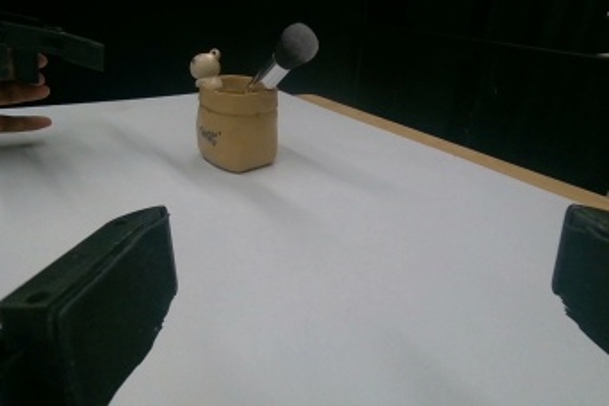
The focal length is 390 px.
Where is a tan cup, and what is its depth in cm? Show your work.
Location: (237, 116)
Edges: (198, 123), (276, 123)
Size in pixels = 276 - 198 = 78 px
True size: about 7.3 cm
Depth = focal length * true size / size in pixels = 390 * 7.3 / 78 = 36.5 cm
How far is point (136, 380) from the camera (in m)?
0.17
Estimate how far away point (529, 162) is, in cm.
178.5
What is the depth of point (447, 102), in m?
1.47
